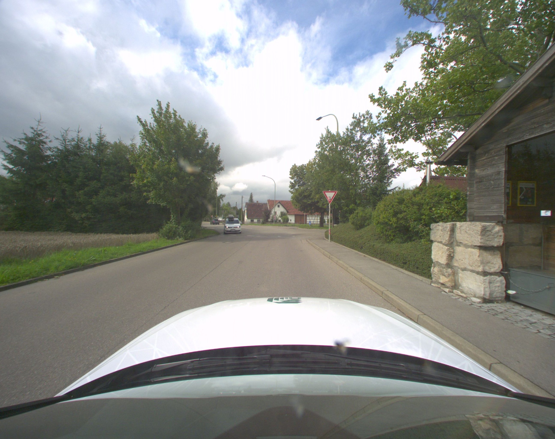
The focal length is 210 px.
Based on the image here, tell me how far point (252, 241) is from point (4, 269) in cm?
1039

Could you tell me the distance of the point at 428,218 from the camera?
5.58 metres

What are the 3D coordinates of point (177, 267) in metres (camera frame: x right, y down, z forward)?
(-3.44, 1.59, 6.85)

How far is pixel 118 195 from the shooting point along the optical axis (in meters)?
18.4

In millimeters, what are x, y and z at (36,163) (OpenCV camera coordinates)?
(-20007, -4422, 16999)

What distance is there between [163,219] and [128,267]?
13.1 meters

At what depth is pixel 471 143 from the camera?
13.1ft

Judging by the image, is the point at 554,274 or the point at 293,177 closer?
the point at 554,274

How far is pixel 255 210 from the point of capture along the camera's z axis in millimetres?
67562

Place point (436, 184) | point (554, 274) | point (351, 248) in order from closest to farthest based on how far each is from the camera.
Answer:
point (554, 274) < point (436, 184) < point (351, 248)

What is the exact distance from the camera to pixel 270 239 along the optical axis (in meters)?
15.0

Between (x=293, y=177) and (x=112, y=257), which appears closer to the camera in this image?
(x=112, y=257)

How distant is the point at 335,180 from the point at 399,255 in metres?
7.73

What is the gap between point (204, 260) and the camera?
25.3 ft

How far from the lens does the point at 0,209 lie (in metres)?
16.6

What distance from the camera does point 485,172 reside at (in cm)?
373

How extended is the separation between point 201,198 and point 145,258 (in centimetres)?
1198

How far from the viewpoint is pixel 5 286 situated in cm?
461

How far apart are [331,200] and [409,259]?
7404 millimetres

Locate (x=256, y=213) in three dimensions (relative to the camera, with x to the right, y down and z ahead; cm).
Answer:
(-810, -150, 6684)

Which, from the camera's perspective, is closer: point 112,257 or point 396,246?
point 396,246

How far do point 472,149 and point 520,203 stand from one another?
4.61 feet

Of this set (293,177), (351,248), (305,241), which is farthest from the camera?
(293,177)
